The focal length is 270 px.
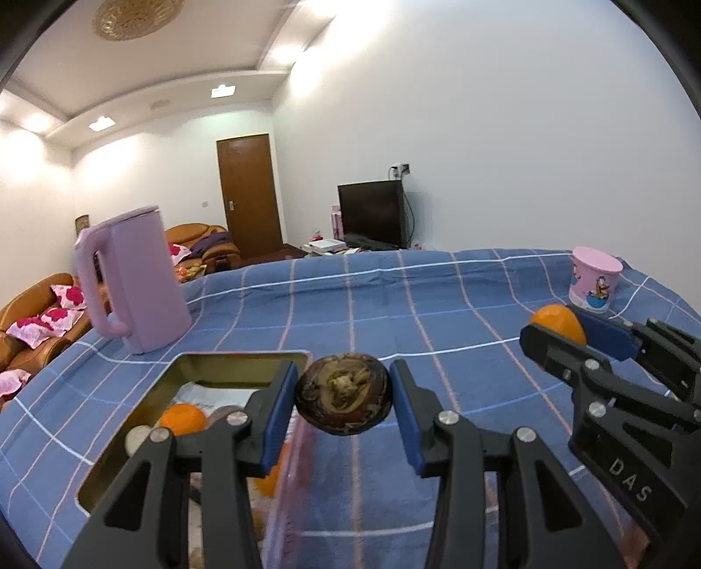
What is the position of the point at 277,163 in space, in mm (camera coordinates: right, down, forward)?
(-1062, -2212, 3886)

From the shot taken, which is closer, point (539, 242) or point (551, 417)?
point (551, 417)

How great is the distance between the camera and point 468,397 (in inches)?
8.28

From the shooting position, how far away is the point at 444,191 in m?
1.35

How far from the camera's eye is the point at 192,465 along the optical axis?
2.38 inches

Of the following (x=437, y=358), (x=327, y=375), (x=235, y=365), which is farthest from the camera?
(x=437, y=358)

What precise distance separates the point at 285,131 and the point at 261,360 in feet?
12.91

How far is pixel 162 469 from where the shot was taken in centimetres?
4.8

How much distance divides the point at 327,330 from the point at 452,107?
1.41m

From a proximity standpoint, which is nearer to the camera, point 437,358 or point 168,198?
point 437,358

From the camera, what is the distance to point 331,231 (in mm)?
2827

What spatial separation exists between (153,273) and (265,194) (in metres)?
4.15

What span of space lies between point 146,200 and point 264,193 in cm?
194.5

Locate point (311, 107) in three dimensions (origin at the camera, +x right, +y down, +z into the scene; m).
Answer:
(-0.343, -2.100, 2.369)

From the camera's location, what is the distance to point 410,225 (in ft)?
5.55

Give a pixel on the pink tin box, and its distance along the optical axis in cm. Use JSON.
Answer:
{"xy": [246, 356], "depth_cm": 23.5}

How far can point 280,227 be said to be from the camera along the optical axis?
4.30 meters

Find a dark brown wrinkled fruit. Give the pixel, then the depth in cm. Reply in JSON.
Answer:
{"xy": [344, 400], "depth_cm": 9.8}

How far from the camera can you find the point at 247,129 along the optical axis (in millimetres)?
3495
